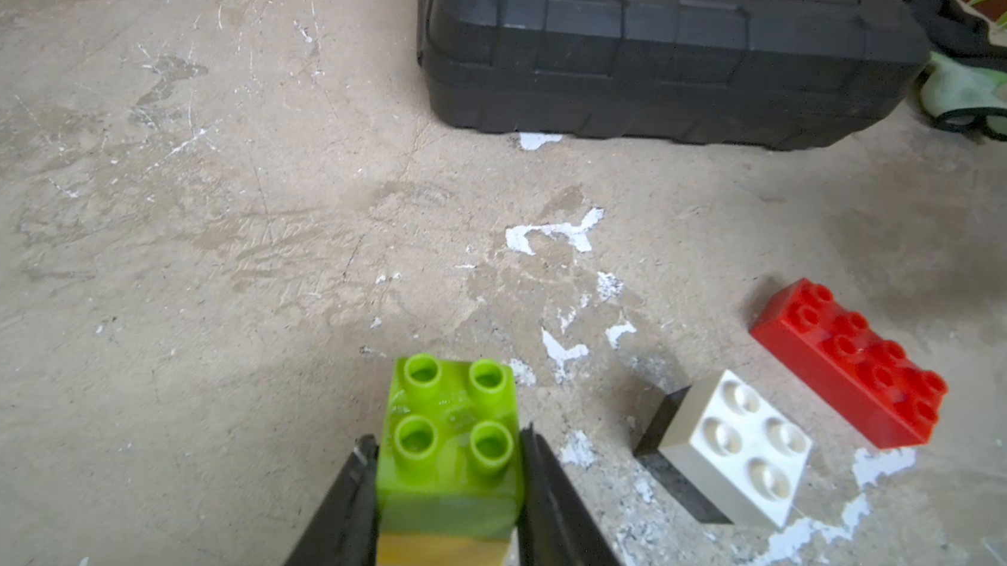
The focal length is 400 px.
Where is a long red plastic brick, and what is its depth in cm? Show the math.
Position in the image: (854, 367)
Endpoints: (825, 400), (877, 335)
Size in pixels = sqrt((877 - 825)^2 + (400 - 335)^2) = 83 px
Actual size ≈ 3.7 cm
Distance from the camera = focal length * actual size / size in pixels = 400 * 3.7 / 83 = 17.8 cm
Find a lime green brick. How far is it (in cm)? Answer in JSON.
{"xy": [448, 482], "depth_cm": 8.3}
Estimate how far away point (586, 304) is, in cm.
19.3
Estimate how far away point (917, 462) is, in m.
0.174
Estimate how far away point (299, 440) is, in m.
0.150
